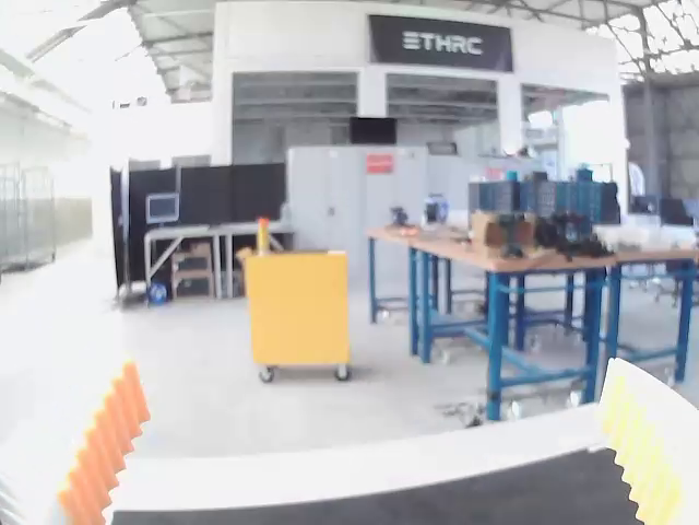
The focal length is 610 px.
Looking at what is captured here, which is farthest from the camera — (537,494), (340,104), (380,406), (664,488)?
(340,104)

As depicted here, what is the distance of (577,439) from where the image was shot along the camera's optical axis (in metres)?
1.227

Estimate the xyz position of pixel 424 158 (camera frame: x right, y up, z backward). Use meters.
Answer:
(0.640, 1.548, -7.994)

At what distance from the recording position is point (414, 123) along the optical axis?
27.210 feet

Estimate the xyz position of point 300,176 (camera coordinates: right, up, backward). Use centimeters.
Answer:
(-99.8, 127.1, -783.2)

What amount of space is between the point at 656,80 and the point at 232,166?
7012 millimetres

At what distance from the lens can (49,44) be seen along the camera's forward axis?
7330 millimetres

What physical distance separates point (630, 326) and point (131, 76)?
324.47 inches

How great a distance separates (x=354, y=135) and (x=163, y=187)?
2851 mm

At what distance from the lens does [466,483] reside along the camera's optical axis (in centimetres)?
104.6

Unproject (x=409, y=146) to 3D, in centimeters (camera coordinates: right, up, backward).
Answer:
(44.5, 175.0, -816.9)

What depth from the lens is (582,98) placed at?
8.554 metres

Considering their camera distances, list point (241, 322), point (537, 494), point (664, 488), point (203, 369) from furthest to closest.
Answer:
1. point (241, 322)
2. point (203, 369)
3. point (537, 494)
4. point (664, 488)

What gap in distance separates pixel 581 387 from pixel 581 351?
0.822m

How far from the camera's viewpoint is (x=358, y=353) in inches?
206.48

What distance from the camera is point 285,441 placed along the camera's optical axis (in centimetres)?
336.1

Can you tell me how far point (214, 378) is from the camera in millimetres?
4498

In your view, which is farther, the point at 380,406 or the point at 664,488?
the point at 380,406

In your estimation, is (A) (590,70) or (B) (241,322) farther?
(A) (590,70)

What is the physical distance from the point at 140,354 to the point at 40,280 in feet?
14.317

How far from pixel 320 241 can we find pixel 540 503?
712.1 centimetres

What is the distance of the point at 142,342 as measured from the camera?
216.27 inches

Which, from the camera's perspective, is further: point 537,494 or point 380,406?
point 380,406
